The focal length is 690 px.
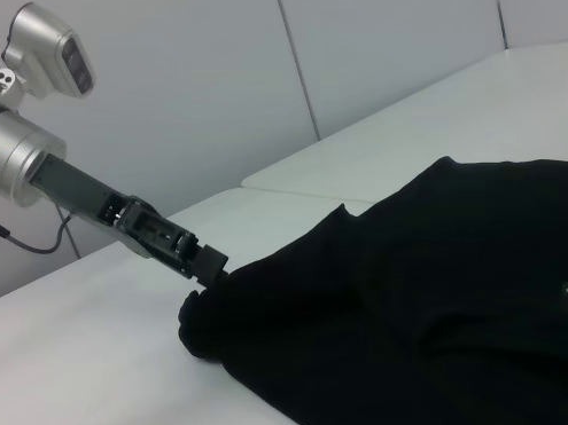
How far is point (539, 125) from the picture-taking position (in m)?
0.786

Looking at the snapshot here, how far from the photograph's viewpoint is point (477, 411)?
36.3 cm

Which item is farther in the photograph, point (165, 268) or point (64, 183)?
point (165, 268)

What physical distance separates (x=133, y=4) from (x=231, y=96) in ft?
0.601

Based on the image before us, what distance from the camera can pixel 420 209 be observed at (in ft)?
2.120

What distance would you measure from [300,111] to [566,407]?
29.73 inches

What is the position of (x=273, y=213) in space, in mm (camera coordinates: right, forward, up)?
(-12, 780, -1)

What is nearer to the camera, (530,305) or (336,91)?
(530,305)

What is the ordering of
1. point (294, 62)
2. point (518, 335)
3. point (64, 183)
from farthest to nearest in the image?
point (294, 62) > point (64, 183) > point (518, 335)

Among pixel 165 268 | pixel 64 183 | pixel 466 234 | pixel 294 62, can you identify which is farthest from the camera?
pixel 294 62

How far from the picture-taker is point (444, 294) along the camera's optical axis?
488 mm

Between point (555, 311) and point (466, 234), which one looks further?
point (466, 234)

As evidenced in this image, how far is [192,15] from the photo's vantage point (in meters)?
0.948

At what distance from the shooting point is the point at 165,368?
0.518 meters

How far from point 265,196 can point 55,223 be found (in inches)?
11.43

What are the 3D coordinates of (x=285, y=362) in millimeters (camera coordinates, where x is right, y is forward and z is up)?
(1, 466, -100)

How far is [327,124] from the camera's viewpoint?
1077 millimetres

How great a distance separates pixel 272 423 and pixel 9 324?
0.397m

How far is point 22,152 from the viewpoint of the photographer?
475 mm

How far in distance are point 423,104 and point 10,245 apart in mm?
615

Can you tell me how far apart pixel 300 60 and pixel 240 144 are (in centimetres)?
15.7

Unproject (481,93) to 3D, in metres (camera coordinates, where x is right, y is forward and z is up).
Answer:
(0.281, 0.997, 0.170)

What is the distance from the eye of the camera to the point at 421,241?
583 mm
